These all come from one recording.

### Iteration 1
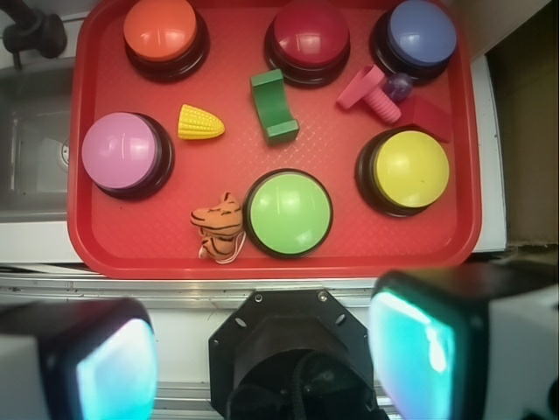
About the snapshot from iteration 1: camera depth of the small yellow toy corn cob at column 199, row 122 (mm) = 265

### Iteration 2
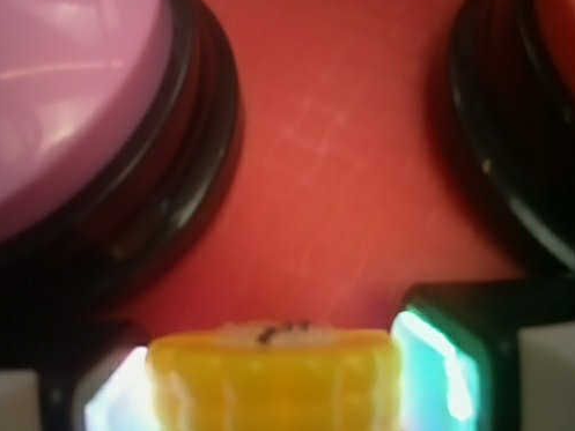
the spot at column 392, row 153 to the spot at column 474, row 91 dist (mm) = 19
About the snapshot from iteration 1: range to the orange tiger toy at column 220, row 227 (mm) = 245
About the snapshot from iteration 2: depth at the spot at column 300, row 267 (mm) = 72
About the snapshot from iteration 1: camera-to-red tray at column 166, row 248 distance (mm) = 285
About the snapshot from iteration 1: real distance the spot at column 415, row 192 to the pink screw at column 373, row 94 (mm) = 100
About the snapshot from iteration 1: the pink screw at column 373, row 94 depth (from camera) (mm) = 266
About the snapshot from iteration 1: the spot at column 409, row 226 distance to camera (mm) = 288
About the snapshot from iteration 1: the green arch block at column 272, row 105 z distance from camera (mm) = 278
